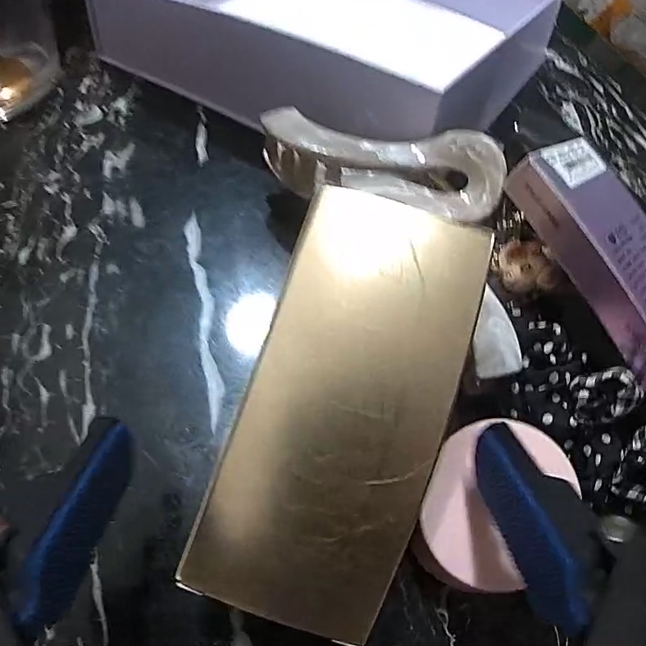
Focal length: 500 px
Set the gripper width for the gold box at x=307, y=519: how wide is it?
Around 1.7 inches.
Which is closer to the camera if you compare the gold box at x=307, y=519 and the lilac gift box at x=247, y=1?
The gold box.
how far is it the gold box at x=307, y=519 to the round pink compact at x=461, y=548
Around 1.8 inches.
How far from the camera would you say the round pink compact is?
Around 4.4 inches.
